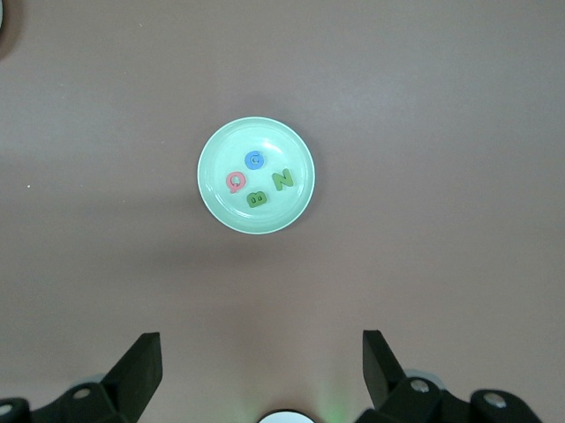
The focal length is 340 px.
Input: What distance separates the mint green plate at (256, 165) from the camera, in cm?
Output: 59.2 cm.
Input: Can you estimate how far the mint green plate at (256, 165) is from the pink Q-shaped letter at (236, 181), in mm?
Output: 46 mm.
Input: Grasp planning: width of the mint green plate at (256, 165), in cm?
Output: 19.7 cm.
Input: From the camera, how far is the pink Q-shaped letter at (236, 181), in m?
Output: 0.599 m.
